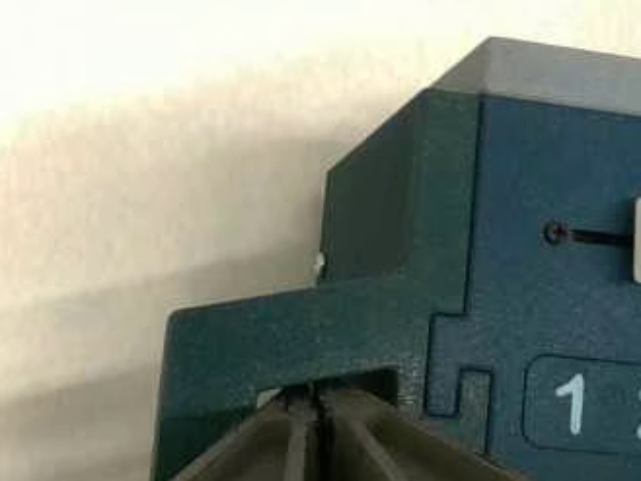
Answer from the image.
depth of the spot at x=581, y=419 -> roughly 13.8 centimeters
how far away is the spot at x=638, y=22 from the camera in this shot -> roughly 25.5 centimeters
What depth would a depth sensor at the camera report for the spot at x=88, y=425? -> roughly 20.9 centimeters
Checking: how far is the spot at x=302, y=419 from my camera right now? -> roughly 11.8 centimeters
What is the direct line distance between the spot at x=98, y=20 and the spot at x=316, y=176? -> roughly 7.1 centimeters
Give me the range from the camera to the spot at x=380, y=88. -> roughly 23.6 centimeters
